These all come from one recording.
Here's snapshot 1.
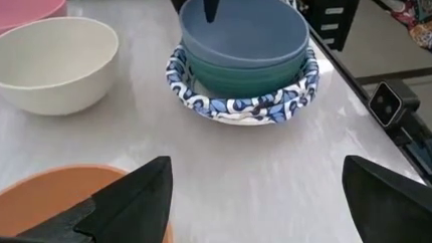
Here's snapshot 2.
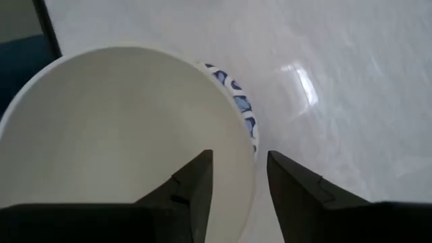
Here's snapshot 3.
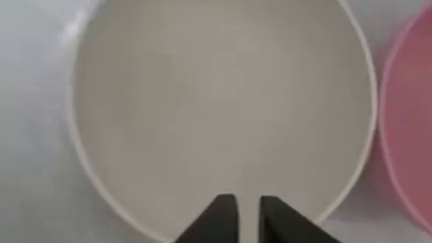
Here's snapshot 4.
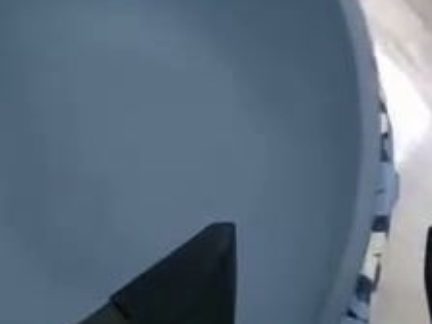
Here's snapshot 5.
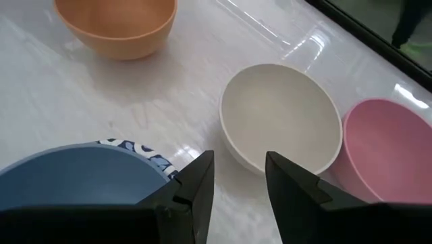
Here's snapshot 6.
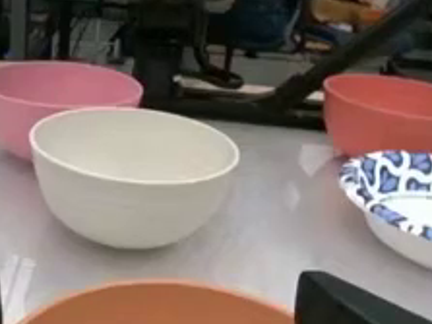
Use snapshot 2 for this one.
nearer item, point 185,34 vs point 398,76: point 398,76
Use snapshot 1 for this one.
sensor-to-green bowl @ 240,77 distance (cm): 34.1
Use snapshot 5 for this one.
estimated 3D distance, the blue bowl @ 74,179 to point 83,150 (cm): 3.3
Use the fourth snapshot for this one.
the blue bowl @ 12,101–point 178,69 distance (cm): 5.0
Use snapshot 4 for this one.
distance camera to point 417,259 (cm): 21.8
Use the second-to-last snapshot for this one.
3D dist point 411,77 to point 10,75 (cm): 76.5
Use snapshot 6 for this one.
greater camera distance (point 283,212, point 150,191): point 283,212
